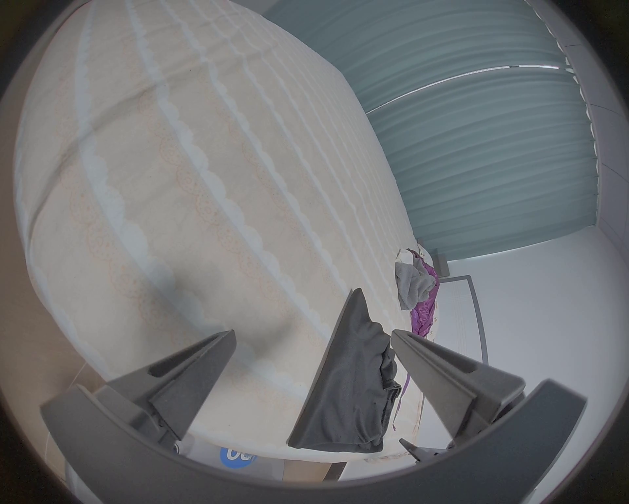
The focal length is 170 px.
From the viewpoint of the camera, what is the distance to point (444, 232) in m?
1.481

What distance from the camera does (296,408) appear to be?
0.142 meters

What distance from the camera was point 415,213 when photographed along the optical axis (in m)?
1.530

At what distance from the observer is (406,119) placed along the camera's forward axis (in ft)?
3.508

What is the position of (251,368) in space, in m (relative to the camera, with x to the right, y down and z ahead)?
(-0.053, 0.098, 0.121)

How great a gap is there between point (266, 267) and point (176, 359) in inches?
4.39

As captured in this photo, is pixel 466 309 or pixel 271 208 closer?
pixel 271 208

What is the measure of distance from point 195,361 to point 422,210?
1.865 meters

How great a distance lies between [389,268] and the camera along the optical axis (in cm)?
47.7

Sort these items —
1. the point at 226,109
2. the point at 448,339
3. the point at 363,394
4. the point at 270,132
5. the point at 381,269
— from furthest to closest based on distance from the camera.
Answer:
the point at 448,339 → the point at 381,269 → the point at 363,394 → the point at 270,132 → the point at 226,109

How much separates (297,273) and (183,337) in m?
0.125

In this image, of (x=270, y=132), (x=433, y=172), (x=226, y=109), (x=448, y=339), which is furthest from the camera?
(x=433, y=172)

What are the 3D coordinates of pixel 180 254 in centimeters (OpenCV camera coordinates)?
(-9.4, 0.2, 10.0)

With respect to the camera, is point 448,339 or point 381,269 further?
point 448,339

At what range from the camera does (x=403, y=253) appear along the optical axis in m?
0.589

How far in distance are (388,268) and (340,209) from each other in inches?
10.54

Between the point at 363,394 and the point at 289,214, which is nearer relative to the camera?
the point at 289,214

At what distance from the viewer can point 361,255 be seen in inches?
13.01

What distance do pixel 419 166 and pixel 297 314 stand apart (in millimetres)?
1652

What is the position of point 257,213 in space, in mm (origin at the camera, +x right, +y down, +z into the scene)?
(-55, -38, 160)

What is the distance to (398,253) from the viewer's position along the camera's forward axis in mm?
594

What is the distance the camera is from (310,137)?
0.266m

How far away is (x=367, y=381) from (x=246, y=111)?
430 mm
